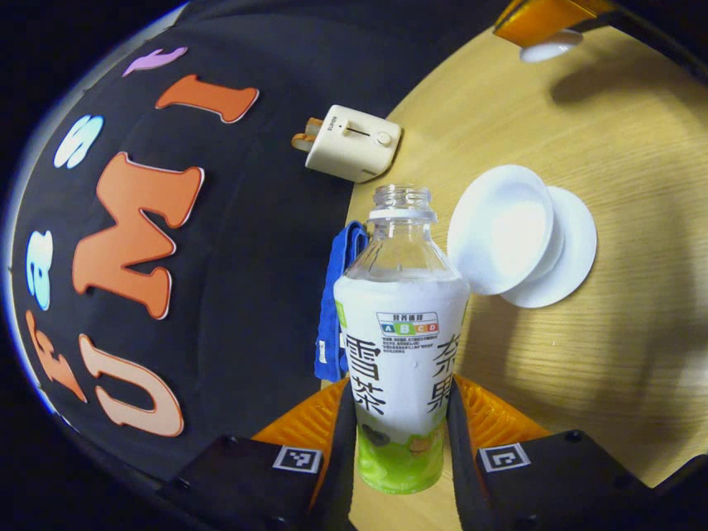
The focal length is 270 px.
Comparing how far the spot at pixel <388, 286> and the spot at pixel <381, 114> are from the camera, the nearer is the spot at pixel <388, 286>.
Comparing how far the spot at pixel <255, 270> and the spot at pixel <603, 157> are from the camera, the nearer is the spot at pixel <603, 157>.
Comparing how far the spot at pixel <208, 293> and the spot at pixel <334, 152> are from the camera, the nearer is the spot at pixel <334, 152>.
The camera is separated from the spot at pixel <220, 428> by 48 cm.
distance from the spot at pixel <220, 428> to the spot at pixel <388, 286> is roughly 69 cm
